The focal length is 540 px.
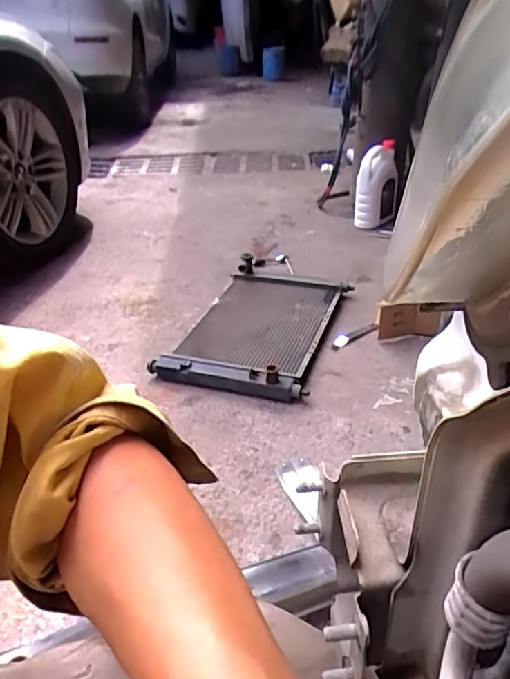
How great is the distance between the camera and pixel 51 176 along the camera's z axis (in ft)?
6.76

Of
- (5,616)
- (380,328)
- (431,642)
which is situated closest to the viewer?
(431,642)

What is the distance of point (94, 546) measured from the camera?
0.745ft

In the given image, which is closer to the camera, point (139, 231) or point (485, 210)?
point (485, 210)

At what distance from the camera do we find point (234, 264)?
1925mm

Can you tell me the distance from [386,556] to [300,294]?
155.7 cm

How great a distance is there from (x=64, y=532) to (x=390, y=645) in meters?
0.20

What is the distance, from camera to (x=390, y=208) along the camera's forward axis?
2515 millimetres

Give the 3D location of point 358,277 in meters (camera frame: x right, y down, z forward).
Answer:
(0.397, -0.240, 2.081)

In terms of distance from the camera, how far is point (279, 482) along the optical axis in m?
1.07

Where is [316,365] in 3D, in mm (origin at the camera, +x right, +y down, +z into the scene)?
(166, 70, 1454)

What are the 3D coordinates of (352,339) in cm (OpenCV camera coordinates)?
(28.6, 0.1, 159.8)

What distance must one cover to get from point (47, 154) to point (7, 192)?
0.940 ft

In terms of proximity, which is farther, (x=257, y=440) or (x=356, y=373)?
(x=356, y=373)

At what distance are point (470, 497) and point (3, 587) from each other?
2.932 ft

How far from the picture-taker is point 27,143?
180.1 cm

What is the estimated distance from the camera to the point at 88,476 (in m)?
0.25

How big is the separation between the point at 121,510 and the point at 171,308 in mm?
1572

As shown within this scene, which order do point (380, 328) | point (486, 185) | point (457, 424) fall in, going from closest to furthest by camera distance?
point (486, 185)
point (457, 424)
point (380, 328)

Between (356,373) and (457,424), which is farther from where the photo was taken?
(356,373)

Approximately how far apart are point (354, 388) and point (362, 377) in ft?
0.16

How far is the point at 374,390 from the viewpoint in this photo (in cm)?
134.2

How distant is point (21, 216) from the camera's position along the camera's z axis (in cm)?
184.3
